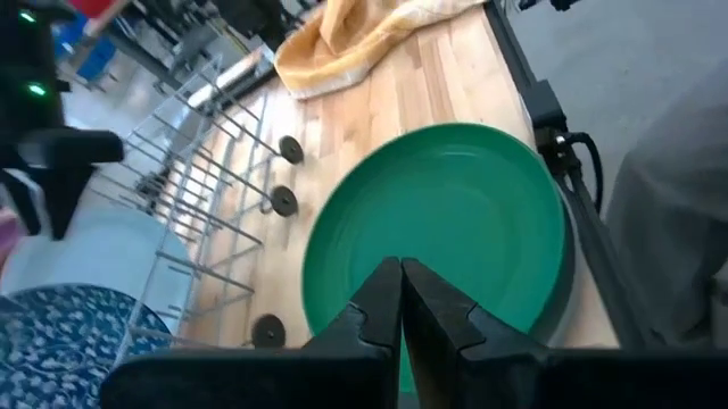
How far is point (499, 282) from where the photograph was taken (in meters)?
0.290

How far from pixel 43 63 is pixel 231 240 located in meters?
0.306

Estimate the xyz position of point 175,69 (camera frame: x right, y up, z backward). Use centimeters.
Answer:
(-168.5, 121.7, -321.5)

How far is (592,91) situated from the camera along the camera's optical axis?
4.194ft

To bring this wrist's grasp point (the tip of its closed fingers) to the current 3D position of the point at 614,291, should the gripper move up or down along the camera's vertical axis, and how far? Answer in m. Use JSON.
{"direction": "down", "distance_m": 0.040}

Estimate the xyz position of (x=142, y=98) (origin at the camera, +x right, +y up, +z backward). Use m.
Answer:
(-2.655, 1.300, -4.318)

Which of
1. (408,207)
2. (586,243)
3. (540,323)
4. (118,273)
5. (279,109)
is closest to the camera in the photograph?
(540,323)

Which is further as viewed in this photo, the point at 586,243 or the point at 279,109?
the point at 279,109

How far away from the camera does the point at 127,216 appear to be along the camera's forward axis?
1.597 ft

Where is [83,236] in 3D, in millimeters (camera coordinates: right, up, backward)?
(-341, -35, -438)

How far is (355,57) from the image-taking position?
0.570 m

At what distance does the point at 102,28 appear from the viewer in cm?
263.2

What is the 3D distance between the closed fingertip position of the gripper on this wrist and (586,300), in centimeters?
21.8

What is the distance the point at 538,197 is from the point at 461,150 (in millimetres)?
101

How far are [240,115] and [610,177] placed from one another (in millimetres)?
1062

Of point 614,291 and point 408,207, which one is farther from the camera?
point 408,207

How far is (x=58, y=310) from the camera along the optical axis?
361mm

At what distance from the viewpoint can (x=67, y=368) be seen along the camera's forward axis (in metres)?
0.354

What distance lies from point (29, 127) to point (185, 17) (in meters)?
3.696

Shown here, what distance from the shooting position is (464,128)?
0.361m

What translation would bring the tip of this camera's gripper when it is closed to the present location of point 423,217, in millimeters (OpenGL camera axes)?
(47, 10, -262)

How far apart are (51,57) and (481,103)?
419 millimetres

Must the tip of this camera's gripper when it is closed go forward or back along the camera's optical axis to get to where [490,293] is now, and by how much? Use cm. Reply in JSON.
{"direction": "forward", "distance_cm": 18.1}

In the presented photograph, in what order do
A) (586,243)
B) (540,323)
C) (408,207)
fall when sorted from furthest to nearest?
(408,207)
(586,243)
(540,323)

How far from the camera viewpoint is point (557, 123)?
299 mm

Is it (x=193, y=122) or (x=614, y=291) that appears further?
(x=193, y=122)

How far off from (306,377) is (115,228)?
0.539 m
